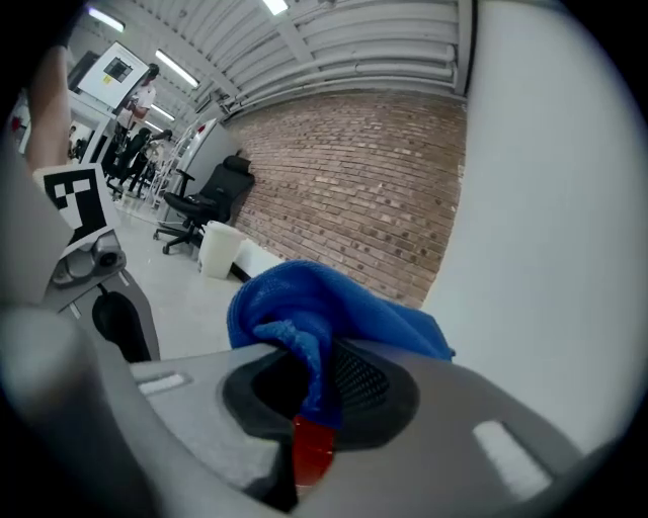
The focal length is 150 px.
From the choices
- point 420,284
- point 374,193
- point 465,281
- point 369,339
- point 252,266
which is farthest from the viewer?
point 252,266

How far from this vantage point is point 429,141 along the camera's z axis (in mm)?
859

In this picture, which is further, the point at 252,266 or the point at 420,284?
the point at 252,266

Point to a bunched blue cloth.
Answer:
(318, 318)

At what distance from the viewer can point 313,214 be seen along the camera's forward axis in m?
1.14

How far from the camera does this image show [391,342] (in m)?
0.09

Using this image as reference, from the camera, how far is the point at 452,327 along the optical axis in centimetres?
38.5

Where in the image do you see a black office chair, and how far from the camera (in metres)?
(208, 201), 1.148 metres

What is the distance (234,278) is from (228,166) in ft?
4.12

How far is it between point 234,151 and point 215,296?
6.977ft

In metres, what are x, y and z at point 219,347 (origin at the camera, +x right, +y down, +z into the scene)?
(-0.443, 0.364, 0.504)

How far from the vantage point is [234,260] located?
4.413 feet

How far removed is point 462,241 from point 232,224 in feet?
6.44

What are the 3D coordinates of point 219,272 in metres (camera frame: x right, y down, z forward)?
(-0.851, 0.104, 1.068)

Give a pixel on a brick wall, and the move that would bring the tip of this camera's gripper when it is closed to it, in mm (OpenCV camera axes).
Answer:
(354,171), offset (222, -722, 951)

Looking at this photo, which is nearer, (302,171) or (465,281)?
(465,281)

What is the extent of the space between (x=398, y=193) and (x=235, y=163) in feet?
5.50

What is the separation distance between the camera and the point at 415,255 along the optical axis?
0.83 meters

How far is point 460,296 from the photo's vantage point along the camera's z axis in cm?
41.6

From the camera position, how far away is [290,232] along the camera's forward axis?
1197 mm
